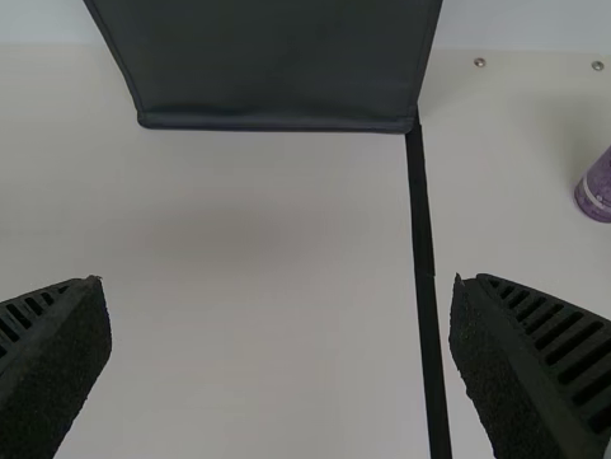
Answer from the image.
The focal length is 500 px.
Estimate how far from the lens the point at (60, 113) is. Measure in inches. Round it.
22
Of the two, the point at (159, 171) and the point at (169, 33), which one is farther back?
point at (159, 171)
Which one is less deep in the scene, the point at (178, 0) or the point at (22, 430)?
point at (22, 430)
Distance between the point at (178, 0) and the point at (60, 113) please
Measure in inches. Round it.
9
